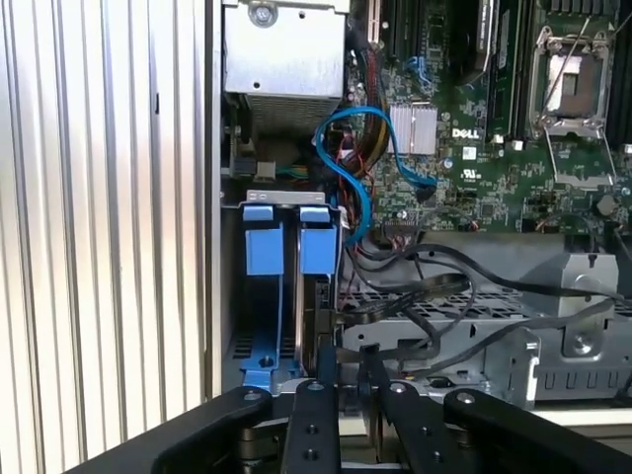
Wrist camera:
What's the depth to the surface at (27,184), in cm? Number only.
34.6

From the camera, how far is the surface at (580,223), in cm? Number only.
39.0

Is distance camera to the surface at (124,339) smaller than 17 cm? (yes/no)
No.

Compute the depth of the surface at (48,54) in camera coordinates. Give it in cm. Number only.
33.7

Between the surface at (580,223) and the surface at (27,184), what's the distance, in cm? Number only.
52.7

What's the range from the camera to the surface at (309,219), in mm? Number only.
220

